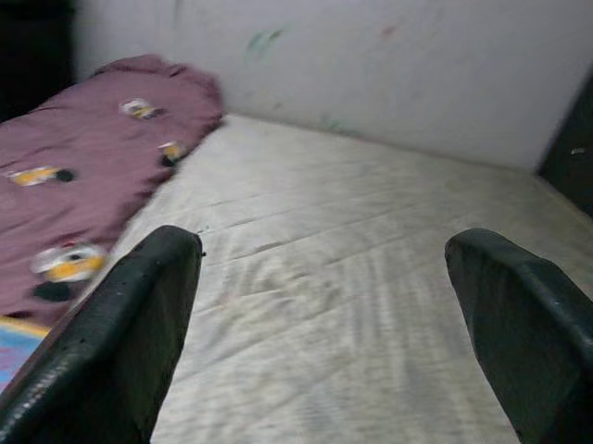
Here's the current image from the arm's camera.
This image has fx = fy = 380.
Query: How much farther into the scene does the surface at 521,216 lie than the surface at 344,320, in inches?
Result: Approximately 17.4 inches.
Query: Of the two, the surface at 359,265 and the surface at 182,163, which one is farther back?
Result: The surface at 182,163.
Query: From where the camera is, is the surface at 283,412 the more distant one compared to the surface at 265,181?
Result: No.
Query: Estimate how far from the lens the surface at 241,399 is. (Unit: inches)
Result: Approximately 17.7 inches.
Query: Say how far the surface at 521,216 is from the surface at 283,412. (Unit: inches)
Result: Approximately 35.0 inches.
